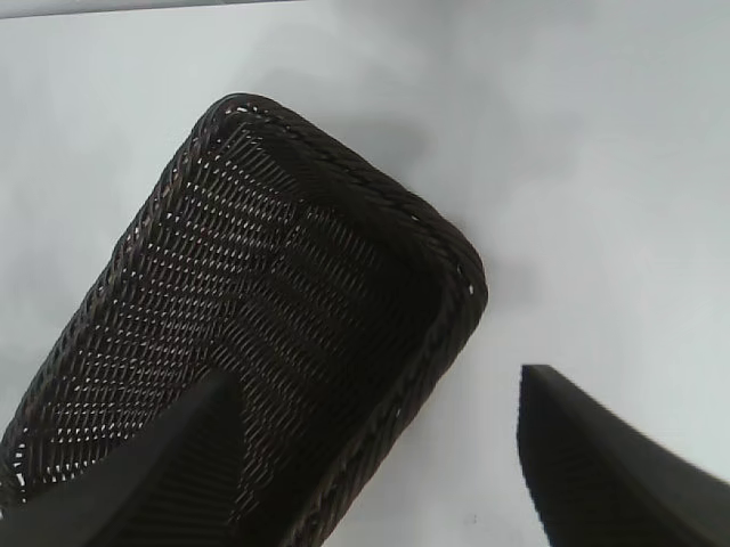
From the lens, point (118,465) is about 84 mm away.
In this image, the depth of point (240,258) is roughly 380 mm.
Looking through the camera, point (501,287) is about 346 mm away.
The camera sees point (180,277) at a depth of 349 mm.
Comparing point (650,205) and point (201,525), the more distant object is point (650,205).
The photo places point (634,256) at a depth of 322 mm.
